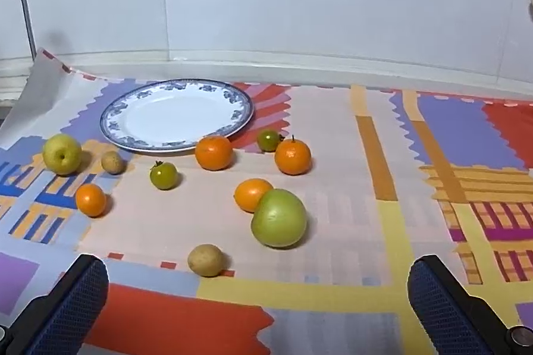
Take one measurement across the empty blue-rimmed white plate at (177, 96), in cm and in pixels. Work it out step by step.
Actual span: about 21.3 cm
Edges: (100, 125), (254, 108)
Span in the image = sqrt((254 - 100)^2 + (125 - 108)^2) = 155 px
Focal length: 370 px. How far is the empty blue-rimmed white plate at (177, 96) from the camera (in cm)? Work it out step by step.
Distance from the camera = focal length * actual span / span in the image = 370 * 21.3 / 155 = 50.8 cm
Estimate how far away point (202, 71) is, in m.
0.591
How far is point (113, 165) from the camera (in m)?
0.385
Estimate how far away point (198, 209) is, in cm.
34.5
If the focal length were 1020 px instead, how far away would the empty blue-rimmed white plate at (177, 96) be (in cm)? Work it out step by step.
Distance from the camera = focal length * actual span / span in the image = 1020 * 21.3 / 155 = 140.2 cm
